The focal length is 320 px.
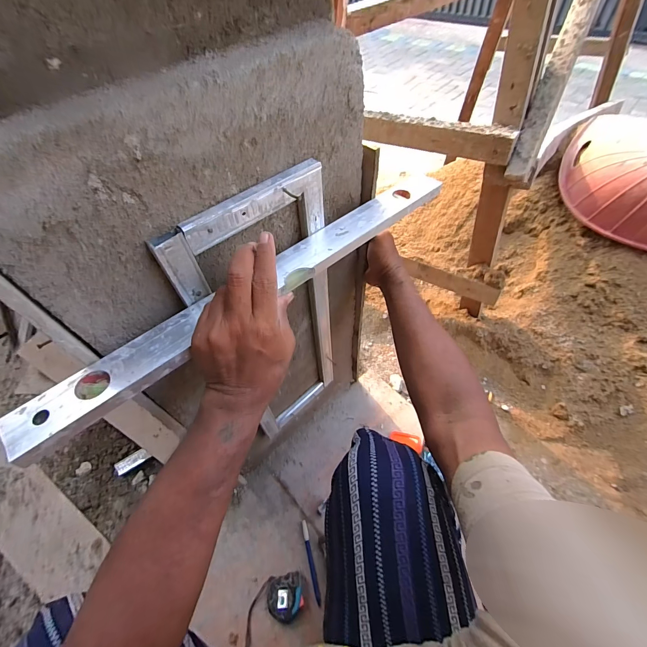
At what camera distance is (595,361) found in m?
0.836

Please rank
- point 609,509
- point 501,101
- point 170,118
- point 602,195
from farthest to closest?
1. point 602,195
2. point 609,509
3. point 501,101
4. point 170,118

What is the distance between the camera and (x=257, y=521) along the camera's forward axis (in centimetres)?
74.3

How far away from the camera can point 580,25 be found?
0.559 m

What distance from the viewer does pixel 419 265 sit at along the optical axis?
927 millimetres

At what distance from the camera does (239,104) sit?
0.281 metres

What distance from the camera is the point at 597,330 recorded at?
85.2 centimetres

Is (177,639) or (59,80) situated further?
(177,639)

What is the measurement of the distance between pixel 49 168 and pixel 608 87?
6.262ft

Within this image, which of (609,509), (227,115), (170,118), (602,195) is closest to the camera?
(170,118)

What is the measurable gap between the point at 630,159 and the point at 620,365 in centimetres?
51.1

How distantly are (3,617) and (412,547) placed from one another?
0.877 meters

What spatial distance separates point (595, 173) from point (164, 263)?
1.068 meters

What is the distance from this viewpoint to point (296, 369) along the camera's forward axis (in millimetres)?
644

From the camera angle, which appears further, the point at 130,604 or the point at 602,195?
the point at 602,195

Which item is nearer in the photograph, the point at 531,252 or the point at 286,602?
the point at 286,602

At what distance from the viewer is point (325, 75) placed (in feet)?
1.072

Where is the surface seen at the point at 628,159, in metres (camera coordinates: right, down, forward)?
(0.751, -0.404, 0.790)

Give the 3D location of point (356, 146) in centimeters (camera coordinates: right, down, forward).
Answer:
(4.2, -22.6, 40.8)

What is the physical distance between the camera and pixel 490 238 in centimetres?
79.3

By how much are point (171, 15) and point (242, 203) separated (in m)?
0.144

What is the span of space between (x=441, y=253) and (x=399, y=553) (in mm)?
932

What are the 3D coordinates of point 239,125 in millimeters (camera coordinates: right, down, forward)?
(-76, -180, 291)
